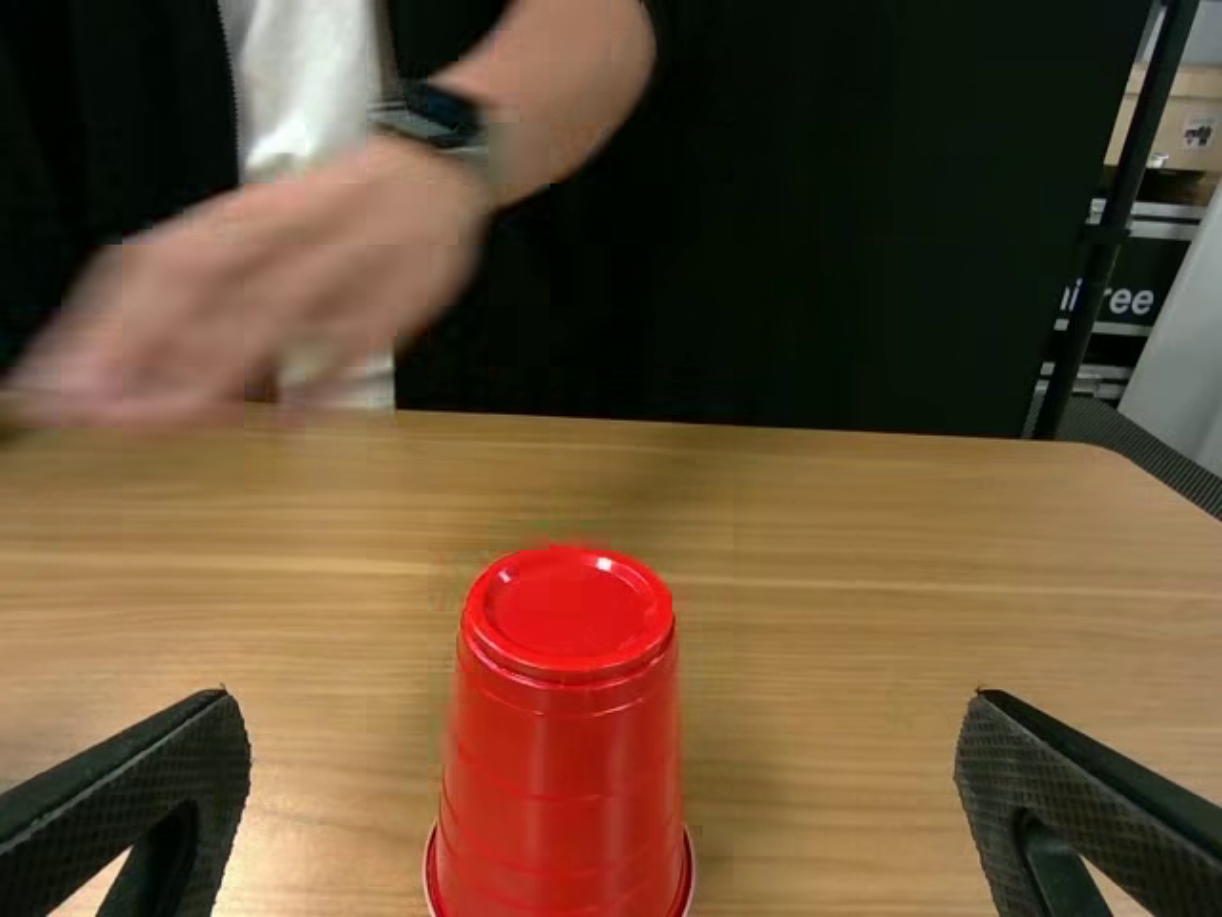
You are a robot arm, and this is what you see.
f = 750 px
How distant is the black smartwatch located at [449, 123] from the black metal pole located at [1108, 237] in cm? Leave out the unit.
117.7
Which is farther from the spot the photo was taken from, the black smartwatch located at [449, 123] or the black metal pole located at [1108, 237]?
black metal pole
